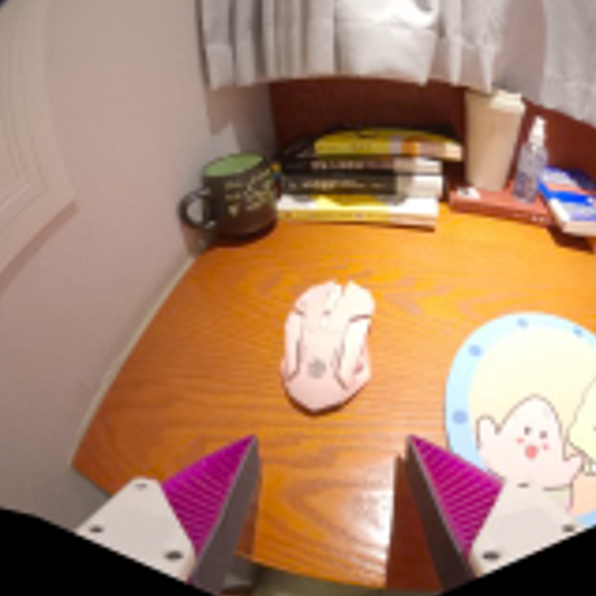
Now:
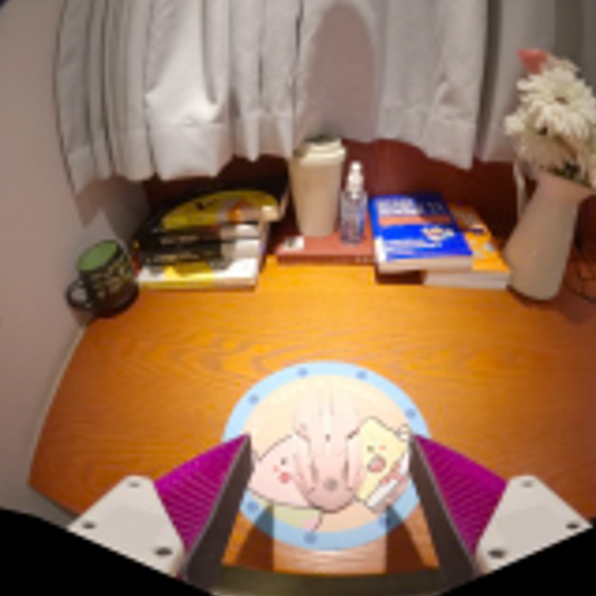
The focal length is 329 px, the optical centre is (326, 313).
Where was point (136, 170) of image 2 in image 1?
[318, 62]
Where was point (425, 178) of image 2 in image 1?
[573, 153]
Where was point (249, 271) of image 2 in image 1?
[430, 210]
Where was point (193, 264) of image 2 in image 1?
[354, 195]
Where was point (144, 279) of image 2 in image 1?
[286, 206]
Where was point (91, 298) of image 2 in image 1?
[215, 216]
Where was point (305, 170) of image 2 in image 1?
[494, 113]
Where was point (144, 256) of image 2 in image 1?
[287, 181]
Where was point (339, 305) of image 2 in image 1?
[531, 260]
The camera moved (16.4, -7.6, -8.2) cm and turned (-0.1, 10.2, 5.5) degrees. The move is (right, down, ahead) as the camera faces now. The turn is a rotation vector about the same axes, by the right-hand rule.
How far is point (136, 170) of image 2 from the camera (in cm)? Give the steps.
In image 1: (318, 62)
Lens distortion: too large to triangulate
Depth ≈ 34.5 cm
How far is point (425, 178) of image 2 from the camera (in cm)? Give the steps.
In image 1: (573, 153)
Lens distortion: too large to triangulate
Depth ≈ 57.9 cm
